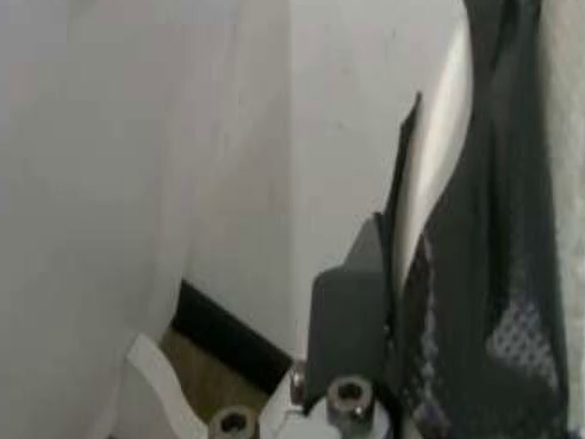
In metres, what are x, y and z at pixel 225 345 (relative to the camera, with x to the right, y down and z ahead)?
(-0.066, 0.095, 0.590)

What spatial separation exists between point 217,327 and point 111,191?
0.291 metres

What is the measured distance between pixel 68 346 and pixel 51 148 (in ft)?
0.424

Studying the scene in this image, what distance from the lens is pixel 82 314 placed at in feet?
1.110

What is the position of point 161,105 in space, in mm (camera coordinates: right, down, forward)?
(-72, -47, 335)

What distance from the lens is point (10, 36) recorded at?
0.186 metres

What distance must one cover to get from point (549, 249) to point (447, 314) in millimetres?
18

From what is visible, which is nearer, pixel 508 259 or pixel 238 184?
pixel 508 259

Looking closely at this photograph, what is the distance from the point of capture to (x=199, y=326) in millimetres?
592

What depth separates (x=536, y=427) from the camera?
0.083m

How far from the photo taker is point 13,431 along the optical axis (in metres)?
0.306

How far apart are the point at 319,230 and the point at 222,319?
5.87 inches

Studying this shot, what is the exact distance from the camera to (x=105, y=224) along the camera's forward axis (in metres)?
0.319

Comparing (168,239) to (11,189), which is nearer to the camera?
(11,189)

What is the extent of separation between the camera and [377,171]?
0.436 meters

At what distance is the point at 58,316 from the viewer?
1.000ft

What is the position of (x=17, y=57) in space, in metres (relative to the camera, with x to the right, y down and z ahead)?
(-0.086, -0.038, 0.193)

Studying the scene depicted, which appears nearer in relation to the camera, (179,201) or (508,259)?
(508,259)

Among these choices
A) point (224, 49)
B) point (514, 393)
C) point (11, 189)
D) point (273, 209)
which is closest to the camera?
point (514, 393)

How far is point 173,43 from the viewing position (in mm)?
313

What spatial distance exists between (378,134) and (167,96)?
156 mm

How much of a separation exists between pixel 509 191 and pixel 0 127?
0.553ft

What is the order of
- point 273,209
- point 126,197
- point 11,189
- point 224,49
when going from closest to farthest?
point 11,189 → point 126,197 → point 224,49 → point 273,209
